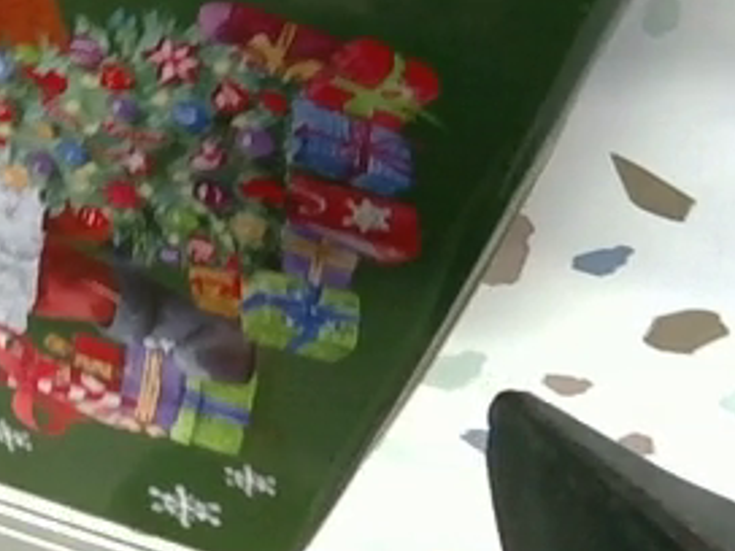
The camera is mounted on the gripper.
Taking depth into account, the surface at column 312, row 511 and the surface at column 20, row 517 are 232 millimetres apart.
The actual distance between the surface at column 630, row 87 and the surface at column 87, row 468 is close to 109 millimetres.
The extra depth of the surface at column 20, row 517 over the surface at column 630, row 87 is 197 millimetres.
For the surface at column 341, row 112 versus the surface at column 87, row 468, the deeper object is the surface at column 87, row 468.
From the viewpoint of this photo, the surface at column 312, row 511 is 175 millimetres away.
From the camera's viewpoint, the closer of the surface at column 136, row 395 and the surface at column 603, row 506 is the surface at column 603, row 506.
